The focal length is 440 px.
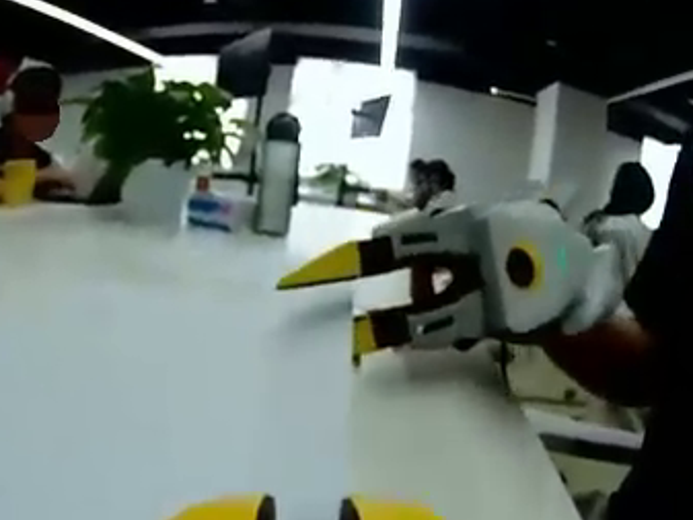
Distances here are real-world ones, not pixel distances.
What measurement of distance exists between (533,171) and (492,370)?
5.580 metres

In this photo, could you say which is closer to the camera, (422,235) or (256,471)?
(256,471)

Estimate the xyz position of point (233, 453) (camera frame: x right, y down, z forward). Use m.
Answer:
(-0.044, 0.076, 0.156)

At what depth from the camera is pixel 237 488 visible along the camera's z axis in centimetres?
13.5

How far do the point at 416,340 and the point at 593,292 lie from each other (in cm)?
10.8

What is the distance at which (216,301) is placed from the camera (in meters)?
0.356

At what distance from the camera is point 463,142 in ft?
17.933

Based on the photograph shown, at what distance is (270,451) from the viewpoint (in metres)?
0.162

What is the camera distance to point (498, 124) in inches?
212.45

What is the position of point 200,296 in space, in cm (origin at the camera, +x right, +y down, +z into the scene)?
(-12.6, 3.0, 36.0)

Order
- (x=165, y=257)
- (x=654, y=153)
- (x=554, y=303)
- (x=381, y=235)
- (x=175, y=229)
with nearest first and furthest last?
(x=554, y=303)
(x=381, y=235)
(x=165, y=257)
(x=175, y=229)
(x=654, y=153)

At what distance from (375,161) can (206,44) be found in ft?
8.942

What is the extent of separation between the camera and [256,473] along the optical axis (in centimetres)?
14.5

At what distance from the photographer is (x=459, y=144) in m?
5.475

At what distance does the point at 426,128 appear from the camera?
5.513 m

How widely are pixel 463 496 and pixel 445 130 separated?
5.765 metres

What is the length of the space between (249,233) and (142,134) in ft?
0.920

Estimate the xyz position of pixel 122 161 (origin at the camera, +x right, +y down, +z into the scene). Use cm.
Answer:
(-40.9, -19.5, 71.9)

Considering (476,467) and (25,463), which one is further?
(476,467)

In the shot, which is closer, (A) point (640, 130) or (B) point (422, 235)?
(B) point (422, 235)

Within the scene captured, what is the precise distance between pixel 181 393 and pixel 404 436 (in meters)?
0.114

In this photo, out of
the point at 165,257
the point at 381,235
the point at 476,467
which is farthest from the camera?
the point at 165,257

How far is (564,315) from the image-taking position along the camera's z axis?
22.7 cm
